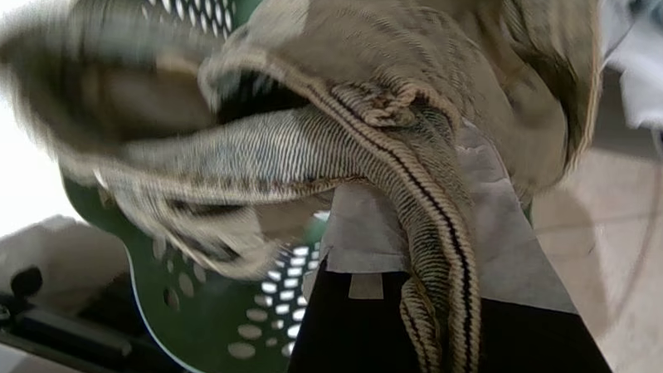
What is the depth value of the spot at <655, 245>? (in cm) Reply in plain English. From where the picture was taken, the spot at <655, 245> is about 67.4 centimetres away.
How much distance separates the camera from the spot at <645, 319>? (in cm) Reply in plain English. From where the picture was taken, the spot at <645, 319> is about 69.5 centimetres away.
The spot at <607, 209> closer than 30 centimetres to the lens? nope
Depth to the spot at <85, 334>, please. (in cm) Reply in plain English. The distance from the camera to the spot at <85, 334> is 52.9 centimetres.
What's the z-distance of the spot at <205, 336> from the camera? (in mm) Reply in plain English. The distance from the camera to the spot at <205, 336> is 410 millimetres.
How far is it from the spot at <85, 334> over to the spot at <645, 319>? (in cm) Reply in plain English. distance from the spot at <85, 334> to the spot at <645, 319> is roughly 67.2 centimetres
